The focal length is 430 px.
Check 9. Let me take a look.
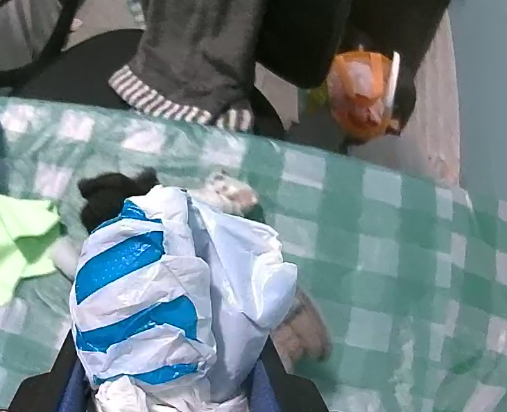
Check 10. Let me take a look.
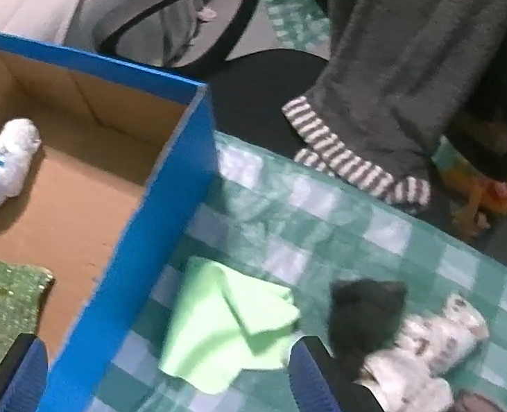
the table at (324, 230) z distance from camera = 35 cm.
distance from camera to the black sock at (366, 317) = 29 cm.
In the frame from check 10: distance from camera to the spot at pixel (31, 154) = 36 cm.
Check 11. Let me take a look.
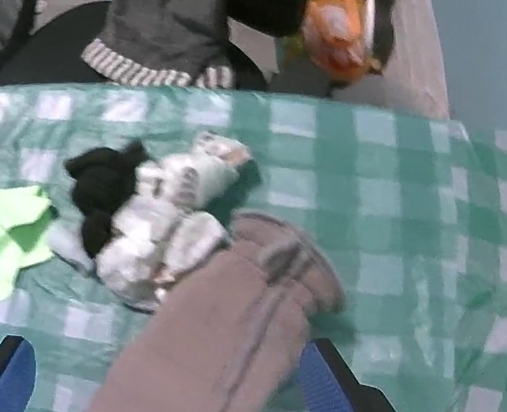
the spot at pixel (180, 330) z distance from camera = 25 cm.
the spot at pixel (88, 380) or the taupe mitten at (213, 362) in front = The taupe mitten at (213, 362).
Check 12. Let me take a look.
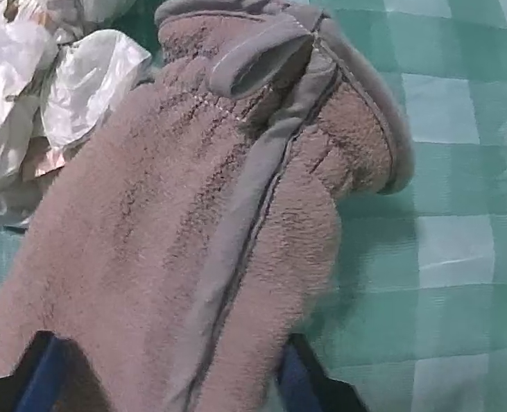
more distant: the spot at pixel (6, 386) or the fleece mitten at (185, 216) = The fleece mitten at (185, 216).
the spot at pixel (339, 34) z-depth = 10 cm.
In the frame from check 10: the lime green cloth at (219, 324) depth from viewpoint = 31 cm.
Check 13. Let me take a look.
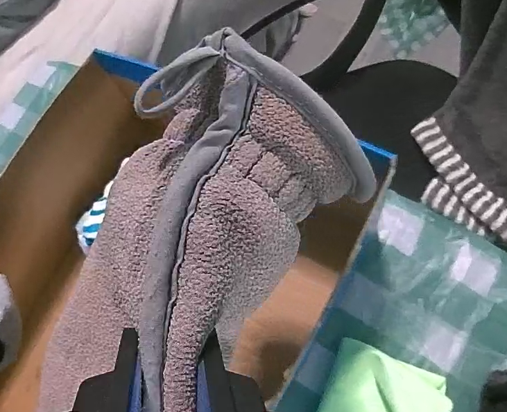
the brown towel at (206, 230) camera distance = 12 cm.
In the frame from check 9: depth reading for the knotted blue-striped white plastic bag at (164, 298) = 9 cm.
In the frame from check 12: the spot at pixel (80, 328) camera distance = 10 cm.
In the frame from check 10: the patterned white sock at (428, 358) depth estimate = 27 cm.
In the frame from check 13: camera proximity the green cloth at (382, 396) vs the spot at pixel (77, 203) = The green cloth at (382, 396).
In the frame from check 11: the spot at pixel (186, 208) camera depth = 29 cm.
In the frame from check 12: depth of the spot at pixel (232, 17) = 11 cm.
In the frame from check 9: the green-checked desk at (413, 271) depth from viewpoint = 33 cm.
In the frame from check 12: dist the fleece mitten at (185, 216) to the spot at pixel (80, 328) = 4 cm.
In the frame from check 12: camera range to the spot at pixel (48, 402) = 9 cm.
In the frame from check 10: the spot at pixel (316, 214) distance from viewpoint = 35 cm.
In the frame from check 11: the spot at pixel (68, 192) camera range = 32 cm.
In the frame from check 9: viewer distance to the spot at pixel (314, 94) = 92 cm.
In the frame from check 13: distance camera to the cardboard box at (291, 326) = 30 cm.
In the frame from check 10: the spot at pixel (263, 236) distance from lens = 35 cm.
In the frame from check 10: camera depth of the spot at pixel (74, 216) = 35 cm.
